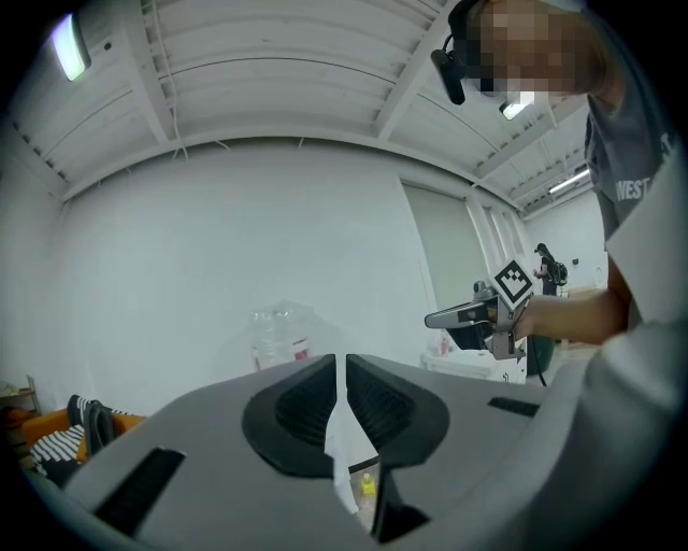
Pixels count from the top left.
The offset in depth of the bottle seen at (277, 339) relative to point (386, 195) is -71.2 cm.
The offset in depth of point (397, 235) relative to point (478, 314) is 97.2 cm.
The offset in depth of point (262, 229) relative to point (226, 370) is 22.8 cm.
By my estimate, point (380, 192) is 124.1 cm from the camera.
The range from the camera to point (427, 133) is 121.5 cm.
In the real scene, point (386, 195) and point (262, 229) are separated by 100.0 cm, point to point.
